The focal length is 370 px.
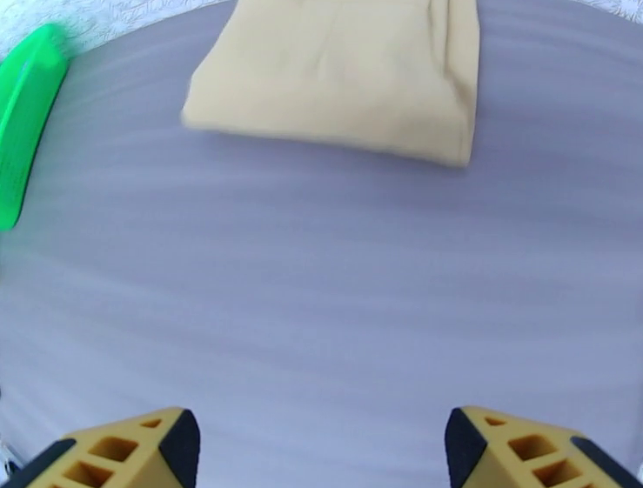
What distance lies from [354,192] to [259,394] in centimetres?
17.1

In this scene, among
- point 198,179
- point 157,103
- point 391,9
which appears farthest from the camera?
point 157,103

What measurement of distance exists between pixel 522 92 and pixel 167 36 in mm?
415

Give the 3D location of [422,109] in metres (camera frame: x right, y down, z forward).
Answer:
(0.069, -0.093, 0.234)

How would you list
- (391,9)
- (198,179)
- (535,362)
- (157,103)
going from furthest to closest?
1. (157,103)
2. (198,179)
3. (391,9)
4. (535,362)

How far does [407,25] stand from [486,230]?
175 millimetres

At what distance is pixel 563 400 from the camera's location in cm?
20.3

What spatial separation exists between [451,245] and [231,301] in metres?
0.174

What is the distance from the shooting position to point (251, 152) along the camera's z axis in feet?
1.008

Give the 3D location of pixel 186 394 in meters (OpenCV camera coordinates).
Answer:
(-0.117, 0.129, 0.282)

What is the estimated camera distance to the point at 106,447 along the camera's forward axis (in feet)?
0.211

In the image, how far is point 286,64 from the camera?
10.09 inches

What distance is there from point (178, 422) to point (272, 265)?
20.5cm

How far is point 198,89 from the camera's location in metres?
0.274

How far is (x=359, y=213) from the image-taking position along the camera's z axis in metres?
0.271

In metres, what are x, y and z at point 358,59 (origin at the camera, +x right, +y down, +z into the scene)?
(0.027, -0.138, 0.248)

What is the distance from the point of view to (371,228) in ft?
0.876

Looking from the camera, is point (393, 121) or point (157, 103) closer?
point (393, 121)

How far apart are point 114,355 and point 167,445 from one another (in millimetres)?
302

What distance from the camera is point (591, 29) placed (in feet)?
0.791

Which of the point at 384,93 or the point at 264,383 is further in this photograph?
the point at 264,383

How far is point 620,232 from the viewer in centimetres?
21.1

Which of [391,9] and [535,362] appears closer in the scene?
[535,362]
